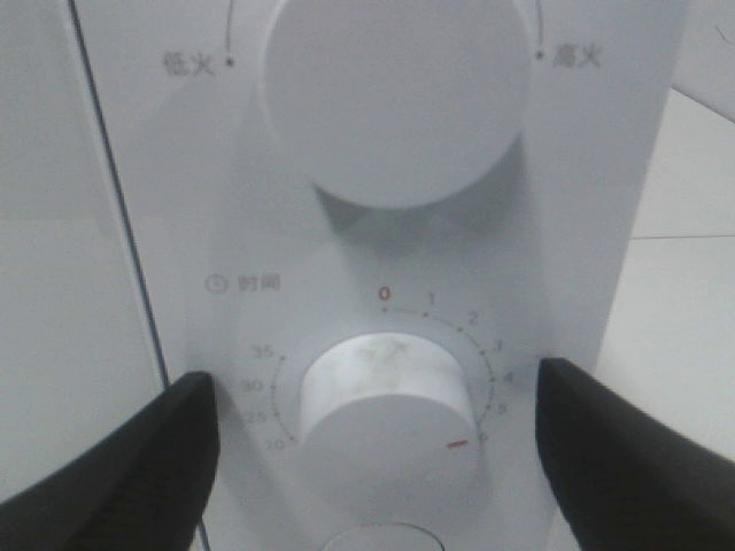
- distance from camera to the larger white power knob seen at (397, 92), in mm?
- 76 millimetres
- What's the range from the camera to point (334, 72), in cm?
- 7.4 centimetres
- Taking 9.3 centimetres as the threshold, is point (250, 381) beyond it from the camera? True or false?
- true
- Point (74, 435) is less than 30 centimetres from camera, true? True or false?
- true
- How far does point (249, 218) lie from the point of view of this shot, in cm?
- 10.0 centimetres
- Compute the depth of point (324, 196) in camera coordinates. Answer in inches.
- 3.9 inches
